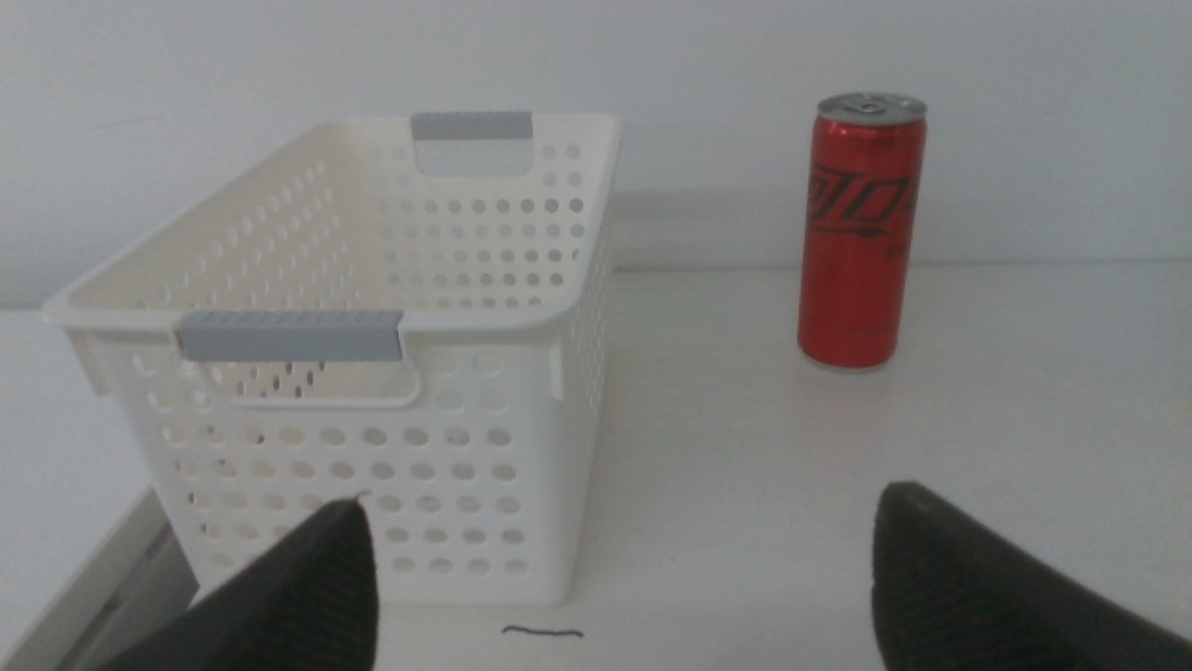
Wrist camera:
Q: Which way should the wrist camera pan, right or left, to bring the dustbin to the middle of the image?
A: Left
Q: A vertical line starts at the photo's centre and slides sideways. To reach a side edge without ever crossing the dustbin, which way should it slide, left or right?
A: Right
